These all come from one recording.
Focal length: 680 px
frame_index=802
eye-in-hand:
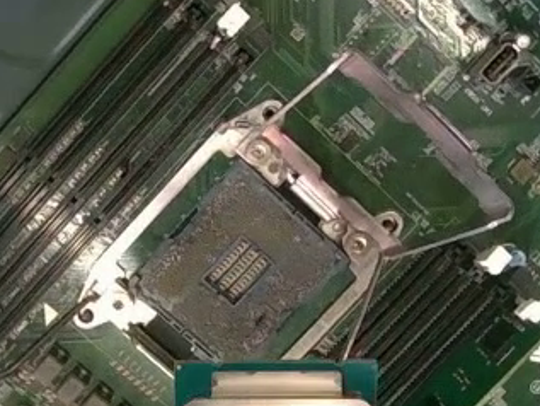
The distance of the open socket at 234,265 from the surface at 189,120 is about 0.05 meters.
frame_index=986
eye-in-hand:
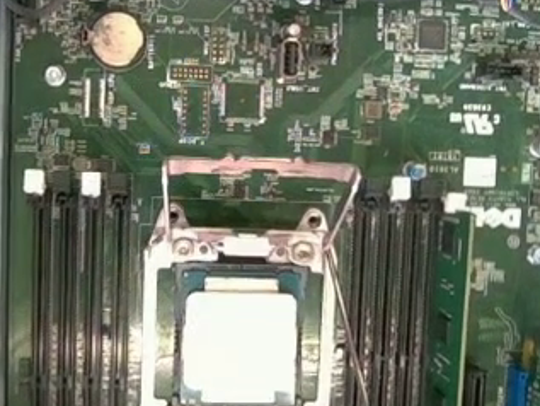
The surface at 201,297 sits 0.26 meters from the camera.
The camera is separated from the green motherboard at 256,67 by 0.26 meters.
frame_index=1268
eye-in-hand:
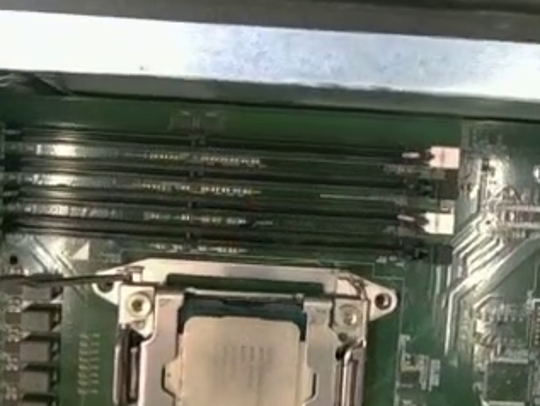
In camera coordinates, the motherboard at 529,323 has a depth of 0.24 meters.
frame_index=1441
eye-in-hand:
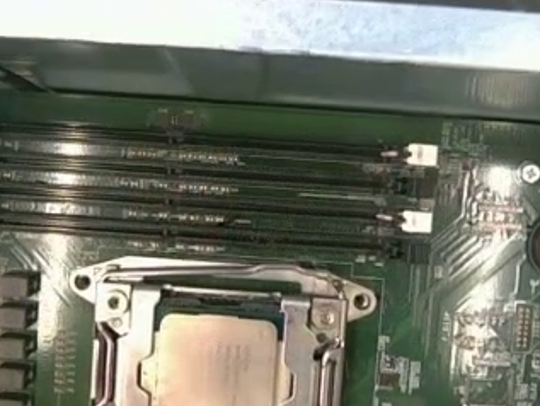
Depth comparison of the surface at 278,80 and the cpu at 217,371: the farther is the cpu at 217,371.
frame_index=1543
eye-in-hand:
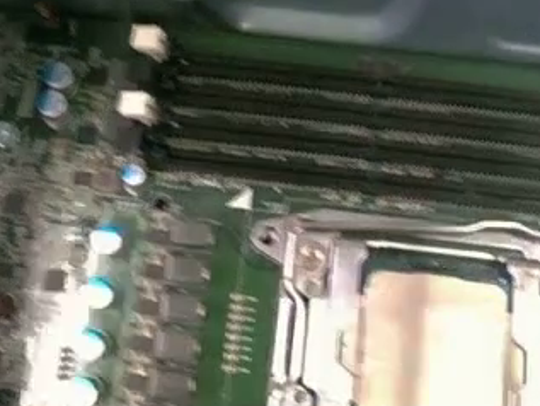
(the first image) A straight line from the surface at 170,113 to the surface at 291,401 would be 0.11 meters long.
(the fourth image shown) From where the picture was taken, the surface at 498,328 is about 0.23 meters away.
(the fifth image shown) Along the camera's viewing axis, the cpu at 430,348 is 0.18 meters out.
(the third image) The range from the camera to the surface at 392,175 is 0.23 meters.
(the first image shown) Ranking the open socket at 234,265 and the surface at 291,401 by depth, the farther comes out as the open socket at 234,265.
